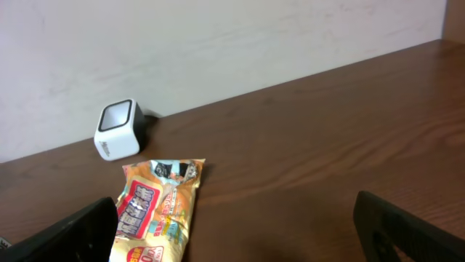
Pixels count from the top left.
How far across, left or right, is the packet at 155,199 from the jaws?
Left 3.9 in
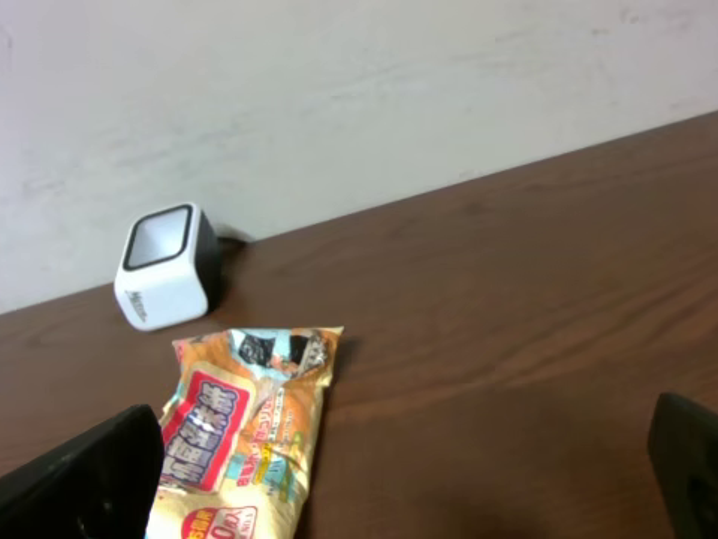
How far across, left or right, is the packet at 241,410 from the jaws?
Left 3.9 in
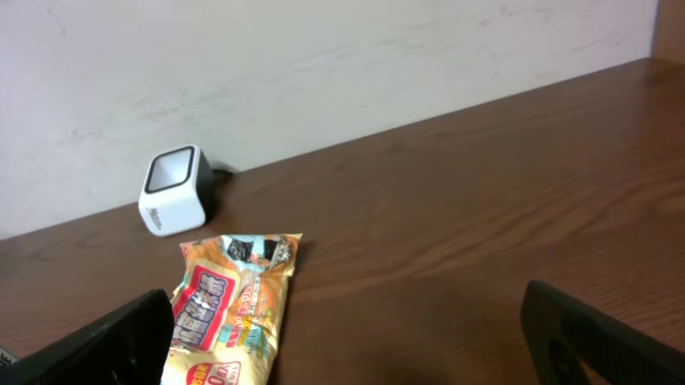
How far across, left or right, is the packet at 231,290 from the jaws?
Left 3.9 in
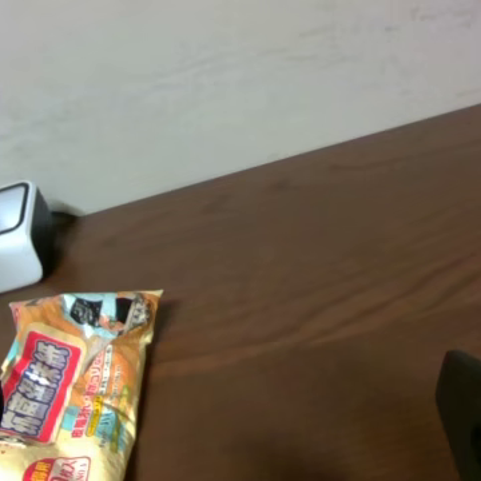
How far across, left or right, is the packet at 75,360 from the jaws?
Left 3.9 in
